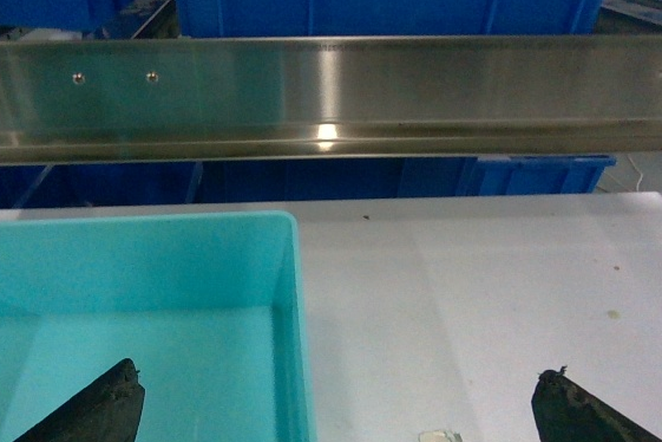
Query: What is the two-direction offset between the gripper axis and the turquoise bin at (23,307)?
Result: 9.2 in left; 5.8 in down
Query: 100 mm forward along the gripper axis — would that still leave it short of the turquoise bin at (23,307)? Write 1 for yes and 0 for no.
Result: 1
